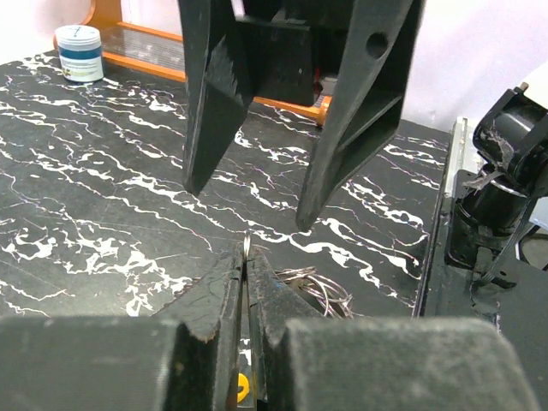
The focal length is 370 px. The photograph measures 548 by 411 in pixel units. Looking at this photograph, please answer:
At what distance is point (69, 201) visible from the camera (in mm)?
371

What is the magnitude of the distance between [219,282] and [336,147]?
0.272 ft

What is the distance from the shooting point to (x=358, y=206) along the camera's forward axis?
445mm

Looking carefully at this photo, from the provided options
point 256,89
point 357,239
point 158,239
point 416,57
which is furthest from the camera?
point 416,57

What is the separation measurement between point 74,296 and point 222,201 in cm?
17.8

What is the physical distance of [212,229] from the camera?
377 mm

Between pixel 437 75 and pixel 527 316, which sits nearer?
pixel 527 316

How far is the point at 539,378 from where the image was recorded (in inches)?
12.15

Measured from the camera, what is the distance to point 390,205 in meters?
0.458

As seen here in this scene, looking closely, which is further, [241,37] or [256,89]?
[256,89]

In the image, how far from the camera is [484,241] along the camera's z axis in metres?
0.412

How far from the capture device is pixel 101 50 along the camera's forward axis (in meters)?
0.575

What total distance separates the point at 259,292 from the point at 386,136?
0.431ft

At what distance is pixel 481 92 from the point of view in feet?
2.128

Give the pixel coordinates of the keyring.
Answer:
(246, 247)

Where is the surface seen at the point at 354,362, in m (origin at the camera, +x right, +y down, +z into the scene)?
(0.007, 0.013, 0.031)

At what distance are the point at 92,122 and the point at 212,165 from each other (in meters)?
0.383

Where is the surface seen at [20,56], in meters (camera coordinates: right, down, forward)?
(-0.445, -0.261, 0.616)
